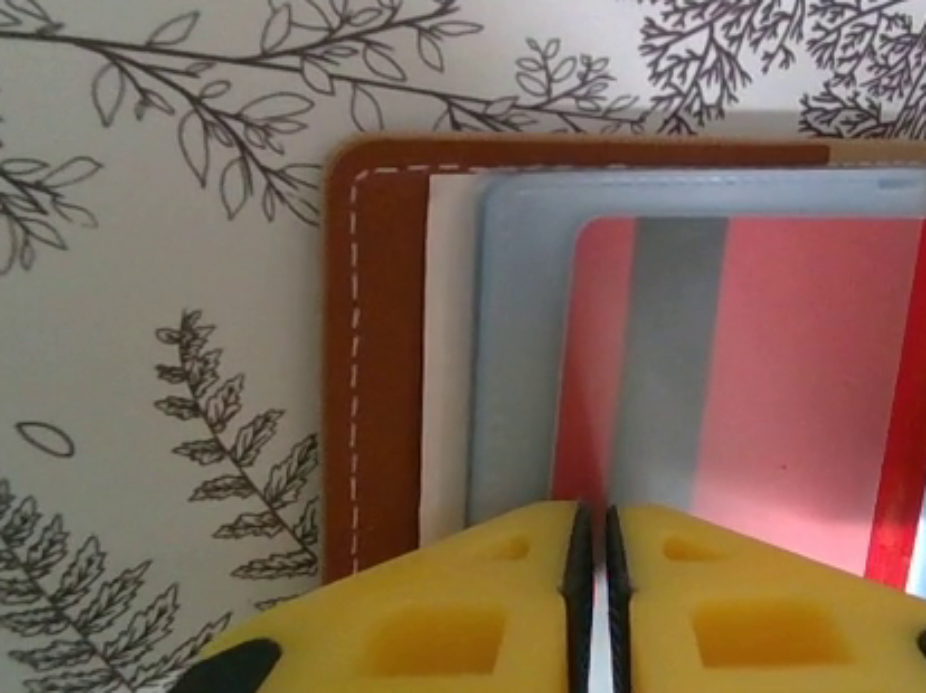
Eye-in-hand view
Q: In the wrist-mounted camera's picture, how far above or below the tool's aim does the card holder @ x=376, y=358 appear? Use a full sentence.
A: Seen from the wrist camera, the card holder @ x=376, y=358 sits off the gripper axis vertically, at 2.4 cm up.
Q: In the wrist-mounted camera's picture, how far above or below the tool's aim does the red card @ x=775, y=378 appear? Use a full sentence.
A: Seen from the wrist camera, the red card @ x=775, y=378 sits off the gripper axis vertically, at 1.2 cm up.
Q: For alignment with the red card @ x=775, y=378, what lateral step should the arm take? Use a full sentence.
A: In the left-right direction, the red card @ x=775, y=378 is displaced from the claw by 2.0 cm right.
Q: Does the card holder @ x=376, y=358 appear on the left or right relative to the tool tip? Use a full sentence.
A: To reach the card holder @ x=376, y=358, the hand has to go left.
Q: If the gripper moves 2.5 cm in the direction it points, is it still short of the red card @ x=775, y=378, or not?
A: no
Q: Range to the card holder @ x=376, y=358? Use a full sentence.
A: Relative to the camera, the card holder @ x=376, y=358 sits at a depth of 8.3 cm.
